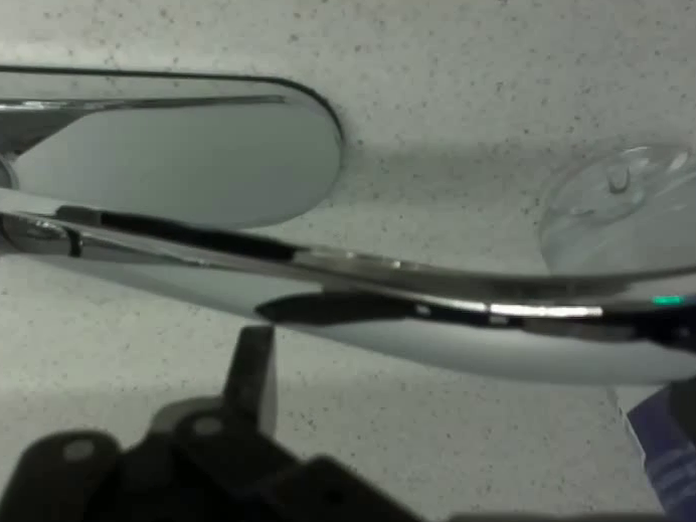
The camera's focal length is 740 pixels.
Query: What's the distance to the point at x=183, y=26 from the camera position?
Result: 21.9 centimetres
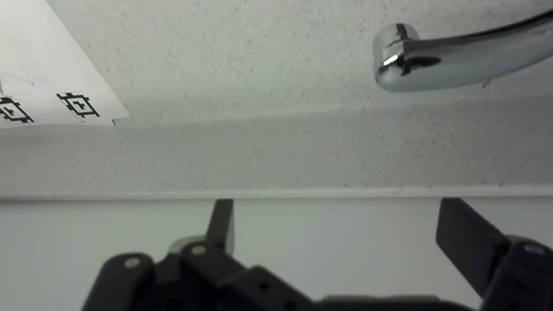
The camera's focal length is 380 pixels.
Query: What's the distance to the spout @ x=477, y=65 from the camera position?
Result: 17.5 centimetres
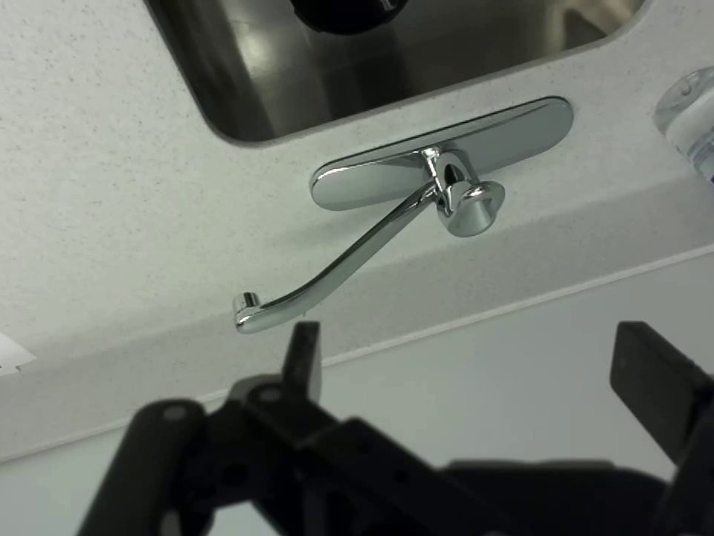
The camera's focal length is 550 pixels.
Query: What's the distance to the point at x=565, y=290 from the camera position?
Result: 56.9 centimetres
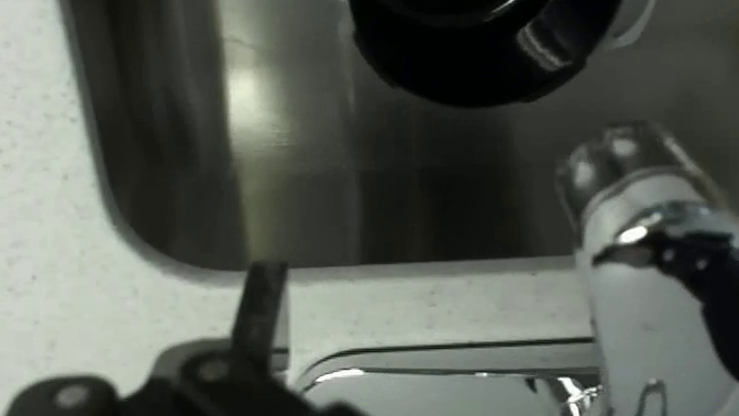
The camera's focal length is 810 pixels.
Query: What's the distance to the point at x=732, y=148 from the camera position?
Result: 45.2 centimetres
